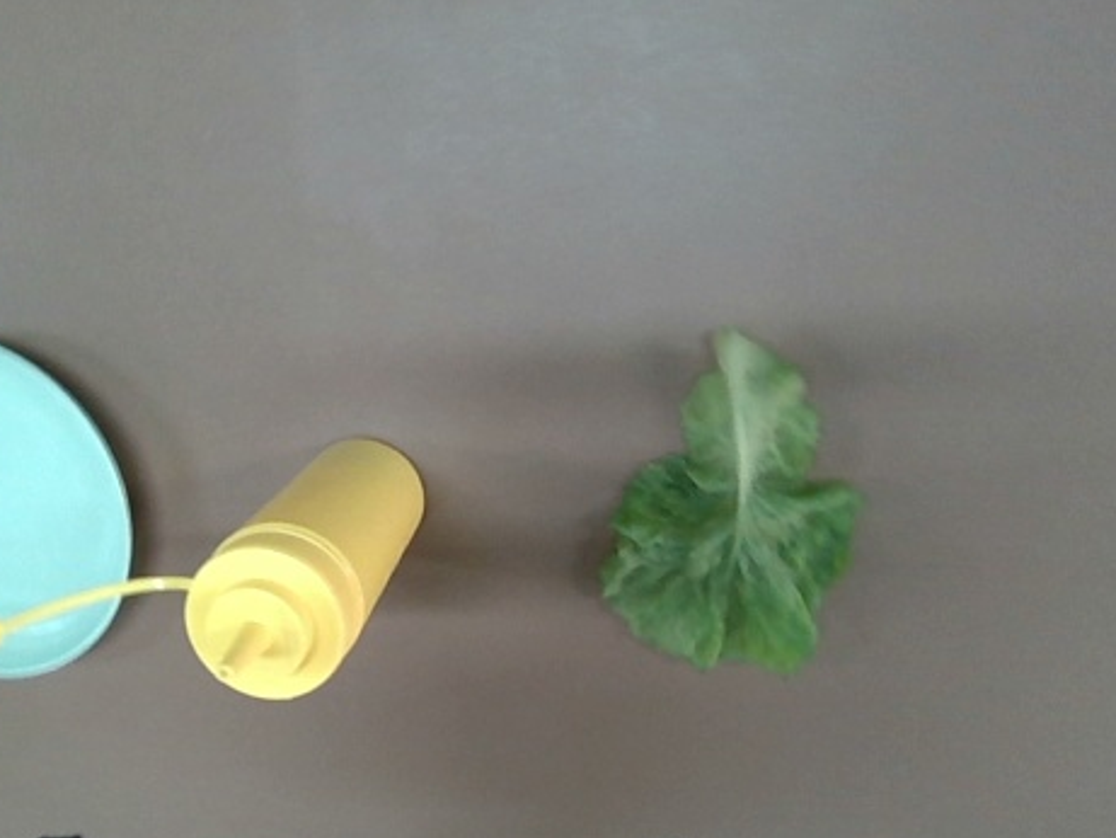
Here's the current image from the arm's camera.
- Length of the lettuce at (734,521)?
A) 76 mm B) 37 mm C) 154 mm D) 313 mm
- C
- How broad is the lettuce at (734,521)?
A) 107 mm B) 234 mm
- A
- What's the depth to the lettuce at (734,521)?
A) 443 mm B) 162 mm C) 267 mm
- A
